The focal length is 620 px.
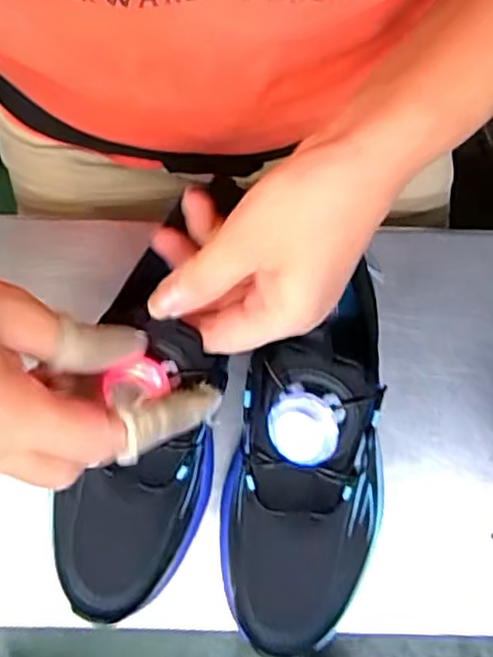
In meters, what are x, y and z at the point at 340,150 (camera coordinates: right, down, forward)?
(0.036, -0.070, 0.226)

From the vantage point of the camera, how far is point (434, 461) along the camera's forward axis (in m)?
0.400

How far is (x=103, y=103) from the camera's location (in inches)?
13.39

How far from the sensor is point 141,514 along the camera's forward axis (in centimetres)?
34.2

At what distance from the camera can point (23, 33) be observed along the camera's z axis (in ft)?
0.860

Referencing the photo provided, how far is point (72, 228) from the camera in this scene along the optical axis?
60.8 centimetres

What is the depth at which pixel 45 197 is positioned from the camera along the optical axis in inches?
18.23

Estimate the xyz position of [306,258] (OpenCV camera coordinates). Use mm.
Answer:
(23, -30, 236)

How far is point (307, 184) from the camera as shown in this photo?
22.7 centimetres

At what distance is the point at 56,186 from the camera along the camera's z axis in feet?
1.482

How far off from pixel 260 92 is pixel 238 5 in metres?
0.100

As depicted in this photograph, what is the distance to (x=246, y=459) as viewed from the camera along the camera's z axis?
32.4cm

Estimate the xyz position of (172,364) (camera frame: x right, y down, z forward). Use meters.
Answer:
(-0.034, 0.012, 0.294)
